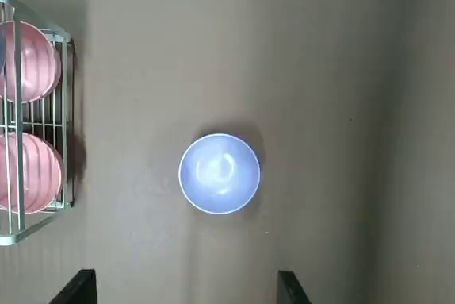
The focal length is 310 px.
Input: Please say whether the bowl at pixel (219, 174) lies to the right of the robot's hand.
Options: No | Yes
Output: Yes
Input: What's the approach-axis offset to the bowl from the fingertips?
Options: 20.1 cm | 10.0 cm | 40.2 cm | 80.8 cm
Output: 40.2 cm
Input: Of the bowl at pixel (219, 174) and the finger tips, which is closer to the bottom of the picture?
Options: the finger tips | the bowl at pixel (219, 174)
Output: the finger tips
